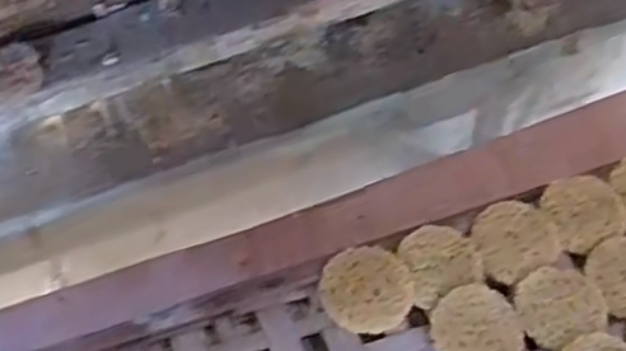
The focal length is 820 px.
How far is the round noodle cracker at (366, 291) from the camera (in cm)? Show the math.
Opposite edges: (318, 289), (414, 289)
Real size ≈ 8.5 cm
Size in pixels = 414 - 318 = 96 px
Distance = focal length × real size / size in pixels = 820 × 8.5 / 96 = 72.6 cm
